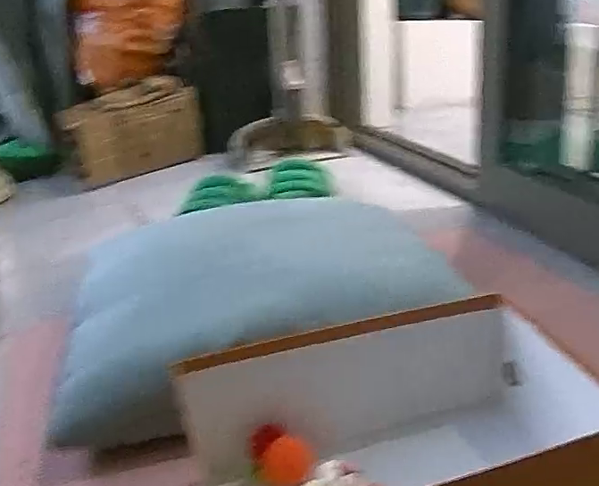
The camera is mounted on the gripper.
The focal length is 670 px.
Input: depth of the surface at 553,149
Options: 59 cm | 99 cm
Output: 99 cm
Input: depth of the surface at 554,319
Options: 47 cm | 72 cm
Output: 72 cm
Input: depth of the surface at 518,397
Options: 53 cm | 78 cm | 36 cm
Output: 53 cm
Input: depth of the surface at 369,479
Options: 34 cm | 73 cm | 50 cm
Output: 50 cm
